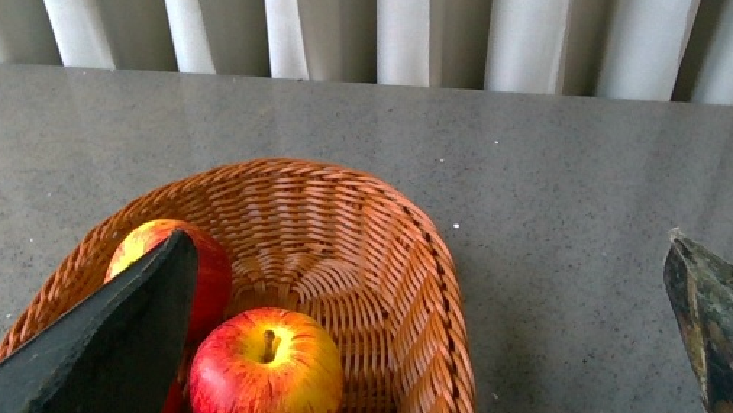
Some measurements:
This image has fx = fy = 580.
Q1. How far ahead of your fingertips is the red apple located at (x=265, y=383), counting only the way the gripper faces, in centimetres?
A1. around 8.8 centimetres

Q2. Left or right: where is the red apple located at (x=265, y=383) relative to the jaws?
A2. left

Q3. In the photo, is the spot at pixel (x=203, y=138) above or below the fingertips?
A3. above

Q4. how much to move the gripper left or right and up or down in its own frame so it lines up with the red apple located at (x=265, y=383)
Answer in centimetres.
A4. 5.6 centimetres to the left and 15.6 centimetres down

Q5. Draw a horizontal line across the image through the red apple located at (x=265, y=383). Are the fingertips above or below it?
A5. above

